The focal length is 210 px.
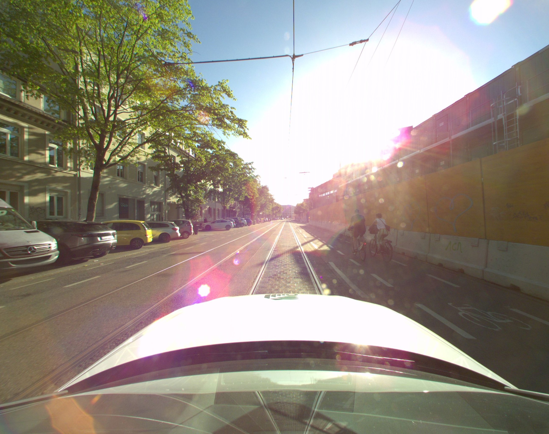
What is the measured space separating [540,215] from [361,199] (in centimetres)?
934

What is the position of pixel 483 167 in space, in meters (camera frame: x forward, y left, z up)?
(5.07, -5.07, 1.17)

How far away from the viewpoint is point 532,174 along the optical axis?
4.08 meters

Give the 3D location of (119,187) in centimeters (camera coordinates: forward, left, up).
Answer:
(1764, 1361, 237)

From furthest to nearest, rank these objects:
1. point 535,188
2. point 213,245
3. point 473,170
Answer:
point 213,245 → point 473,170 → point 535,188

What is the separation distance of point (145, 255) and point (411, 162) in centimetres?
2026

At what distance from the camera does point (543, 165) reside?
3.91m

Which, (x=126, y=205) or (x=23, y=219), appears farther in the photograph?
(x=126, y=205)

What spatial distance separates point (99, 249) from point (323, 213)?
23357 mm

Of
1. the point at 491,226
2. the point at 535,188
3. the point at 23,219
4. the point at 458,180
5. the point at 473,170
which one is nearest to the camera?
the point at 535,188

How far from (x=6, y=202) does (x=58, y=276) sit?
121 inches

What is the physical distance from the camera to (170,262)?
23.9 ft

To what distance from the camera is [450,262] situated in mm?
6103

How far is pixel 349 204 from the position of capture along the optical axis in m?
16.1

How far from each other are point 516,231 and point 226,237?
50.7 ft

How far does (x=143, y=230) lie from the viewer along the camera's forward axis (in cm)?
1183

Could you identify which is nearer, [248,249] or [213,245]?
[248,249]

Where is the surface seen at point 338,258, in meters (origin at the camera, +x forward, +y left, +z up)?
(7.78, -2.28, -1.58)

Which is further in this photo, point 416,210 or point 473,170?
point 416,210

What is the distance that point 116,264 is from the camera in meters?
7.70

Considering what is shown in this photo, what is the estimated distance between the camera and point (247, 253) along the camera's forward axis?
8.77m

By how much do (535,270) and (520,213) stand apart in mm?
1142

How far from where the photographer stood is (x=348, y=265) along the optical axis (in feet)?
22.0
